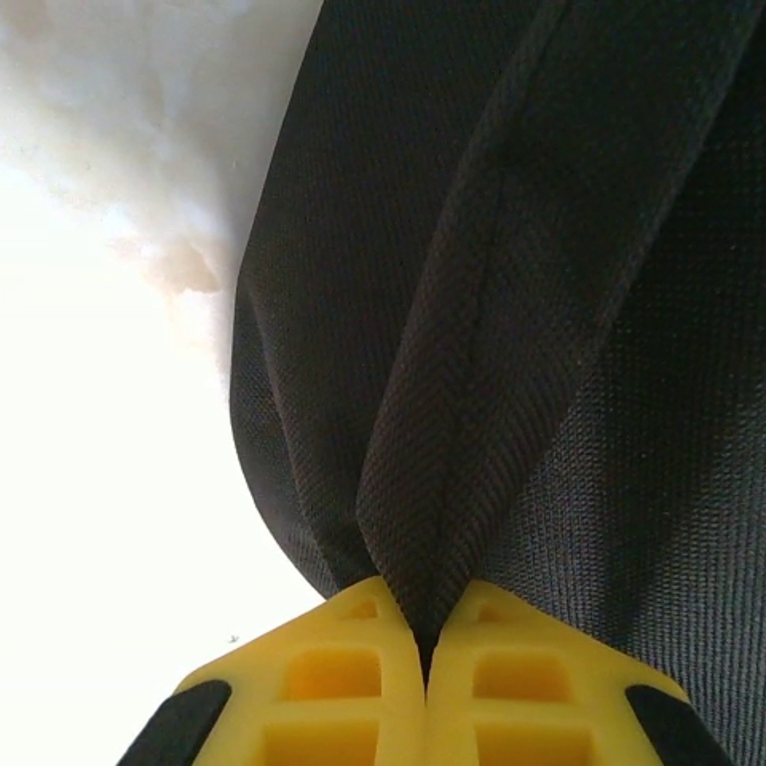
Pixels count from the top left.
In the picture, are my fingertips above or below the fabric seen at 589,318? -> Below.
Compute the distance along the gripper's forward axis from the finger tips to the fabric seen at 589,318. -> About 0.4 in.
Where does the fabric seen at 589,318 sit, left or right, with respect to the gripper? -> Right.
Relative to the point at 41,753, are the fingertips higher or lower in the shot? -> Higher.
